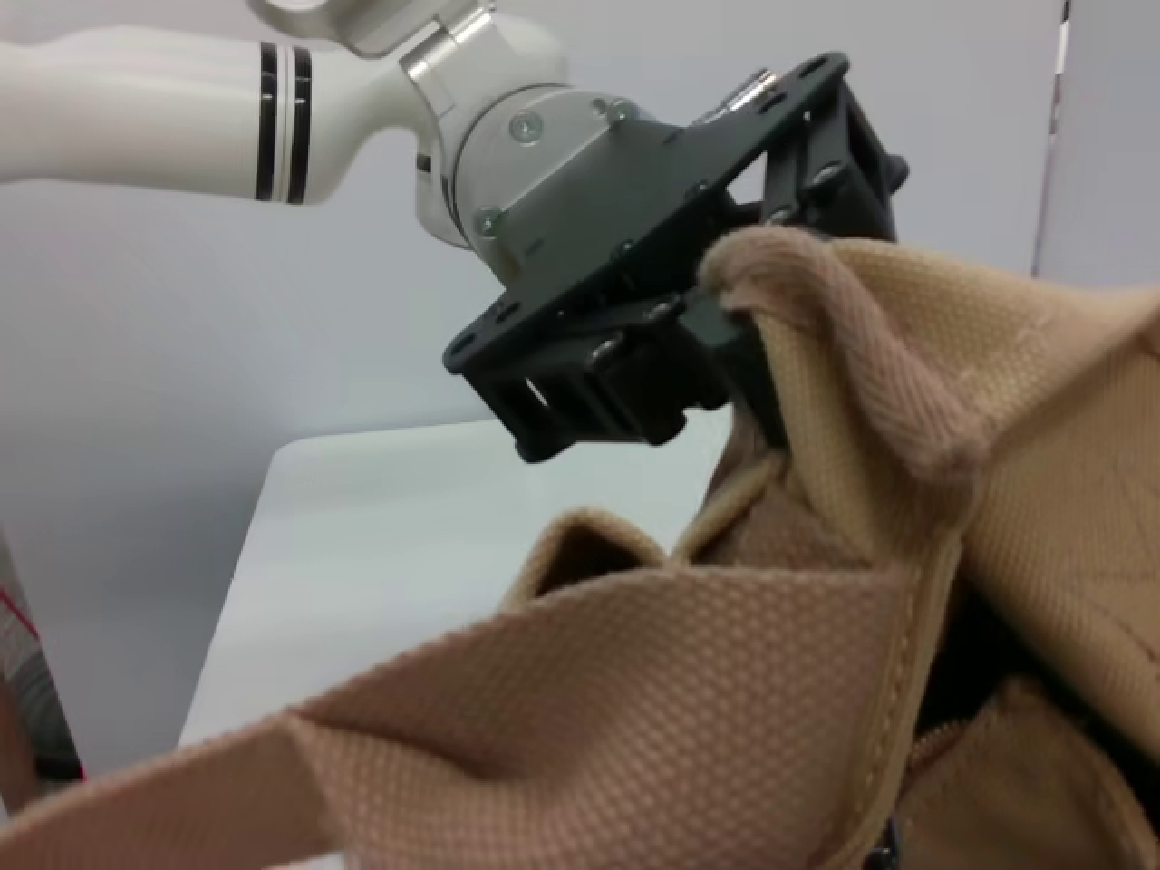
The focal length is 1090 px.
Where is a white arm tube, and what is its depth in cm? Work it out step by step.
Position in the image: (138, 107)
Endpoints: (207, 192), (219, 39)
Apparent size = sqrt((219 - 207)**2 + (192 - 39)**2) = 153 px
Real size ~ 5.6 cm
Depth = focal length * real size / apparent size = 1090 * 5.6 / 153 = 39.9 cm
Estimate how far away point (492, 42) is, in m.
0.31
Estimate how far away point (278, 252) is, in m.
0.77
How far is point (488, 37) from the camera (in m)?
0.31
